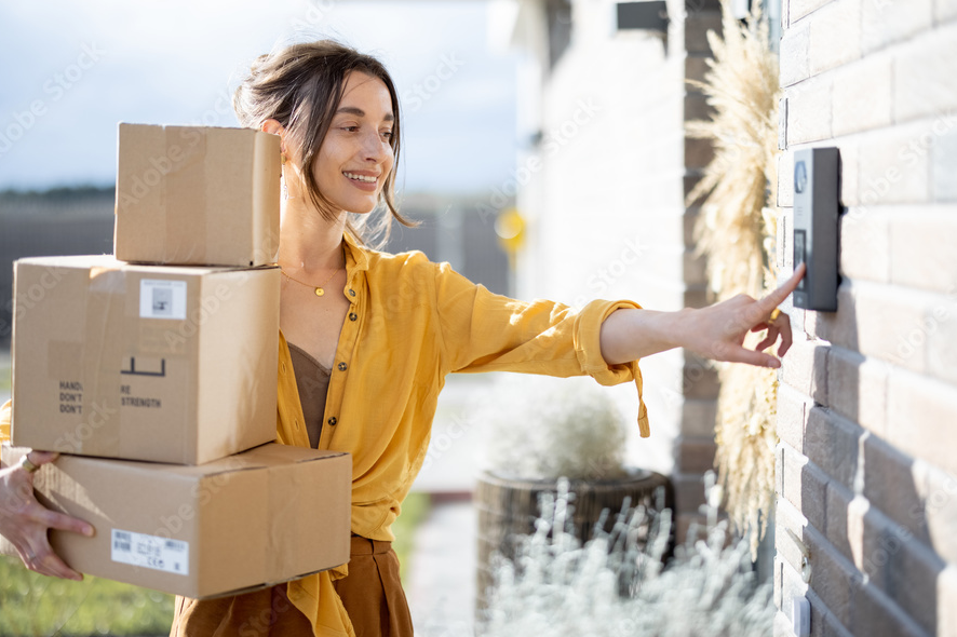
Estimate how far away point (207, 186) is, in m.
1.566
